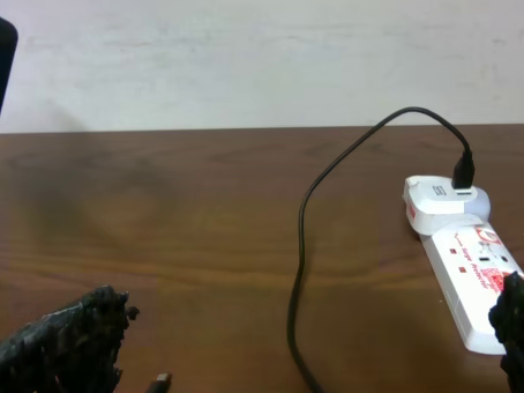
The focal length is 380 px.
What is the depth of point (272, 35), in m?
0.539
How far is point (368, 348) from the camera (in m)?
0.269
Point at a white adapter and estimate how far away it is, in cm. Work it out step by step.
Pixel: (472, 261)
Opposite edges: (436, 274), (502, 244)
Span in the image = √((502 - 436)² + (274 - 244)²) = 72 px
Real span ≈ 6.2 cm
Depth = focal length · real span / span in the image = 380 · 6.2 / 72 = 32.7 cm
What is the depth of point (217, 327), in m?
0.291
